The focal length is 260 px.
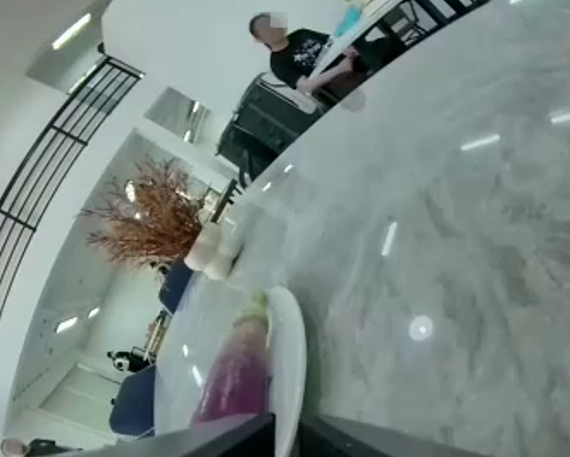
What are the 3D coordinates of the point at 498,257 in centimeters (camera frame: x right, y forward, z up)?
(9.2, 9.4, -0.8)

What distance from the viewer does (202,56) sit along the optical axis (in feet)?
11.256

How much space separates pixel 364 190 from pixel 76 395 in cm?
652.8

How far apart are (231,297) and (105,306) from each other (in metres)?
6.491

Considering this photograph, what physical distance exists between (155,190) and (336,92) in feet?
5.056

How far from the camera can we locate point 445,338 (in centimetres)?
9.4

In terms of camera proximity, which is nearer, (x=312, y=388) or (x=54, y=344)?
(x=312, y=388)

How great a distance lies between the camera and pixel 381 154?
23.7 centimetres

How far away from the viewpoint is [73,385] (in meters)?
3.972

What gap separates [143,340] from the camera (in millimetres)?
5399

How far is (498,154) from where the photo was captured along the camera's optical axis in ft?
0.404

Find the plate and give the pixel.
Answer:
(288,347)

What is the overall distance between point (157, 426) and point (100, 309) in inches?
249.89

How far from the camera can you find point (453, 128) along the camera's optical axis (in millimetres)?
168

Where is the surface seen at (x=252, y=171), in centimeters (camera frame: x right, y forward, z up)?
(-40.4, 330.5, 71.3)

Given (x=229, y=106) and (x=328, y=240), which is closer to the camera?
(x=328, y=240)

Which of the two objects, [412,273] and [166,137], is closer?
[412,273]

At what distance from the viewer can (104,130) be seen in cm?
369.3
